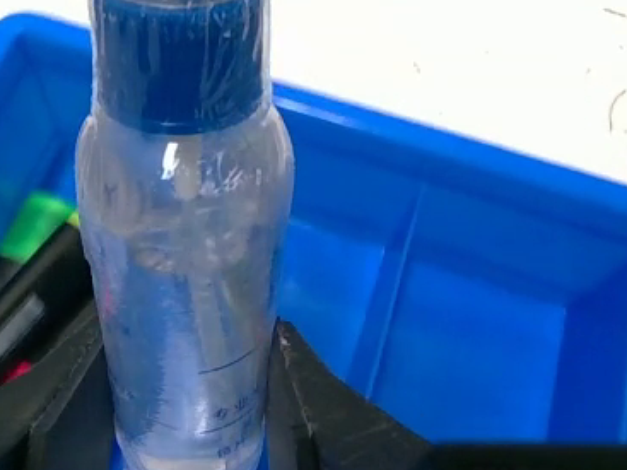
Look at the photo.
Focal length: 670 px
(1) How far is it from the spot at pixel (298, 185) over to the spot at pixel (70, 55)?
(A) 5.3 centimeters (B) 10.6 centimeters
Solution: B
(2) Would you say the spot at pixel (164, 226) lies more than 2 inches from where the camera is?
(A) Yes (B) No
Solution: A
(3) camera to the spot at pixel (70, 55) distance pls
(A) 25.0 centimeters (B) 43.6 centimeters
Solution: A
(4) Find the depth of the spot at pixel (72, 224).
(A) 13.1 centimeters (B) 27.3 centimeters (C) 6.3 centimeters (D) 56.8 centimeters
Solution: B
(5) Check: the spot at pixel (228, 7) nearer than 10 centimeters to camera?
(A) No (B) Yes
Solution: B
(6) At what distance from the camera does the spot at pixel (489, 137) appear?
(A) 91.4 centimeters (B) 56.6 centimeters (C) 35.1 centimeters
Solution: C
